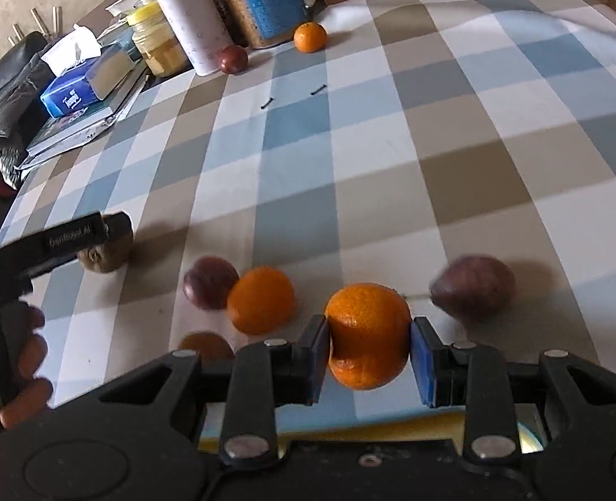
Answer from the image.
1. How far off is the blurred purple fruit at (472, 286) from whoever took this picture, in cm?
Roughly 18.7 centimeters from the viewpoint.
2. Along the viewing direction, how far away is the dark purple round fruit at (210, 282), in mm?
That's 255 millimeters.
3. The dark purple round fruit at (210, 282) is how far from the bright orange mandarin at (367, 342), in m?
About 0.147 meters apart.
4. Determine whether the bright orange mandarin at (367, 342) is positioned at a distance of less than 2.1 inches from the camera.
No.
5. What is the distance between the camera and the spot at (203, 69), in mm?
About 506 millimeters from the camera.
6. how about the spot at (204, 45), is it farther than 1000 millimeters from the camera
No.
